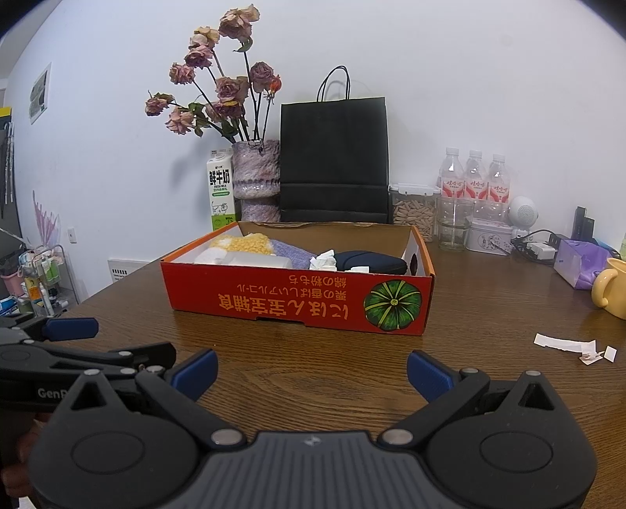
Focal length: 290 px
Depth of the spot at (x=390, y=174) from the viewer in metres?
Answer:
0.699 m
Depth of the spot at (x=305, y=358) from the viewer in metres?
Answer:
0.279 m
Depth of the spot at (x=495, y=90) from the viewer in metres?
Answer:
0.511 m
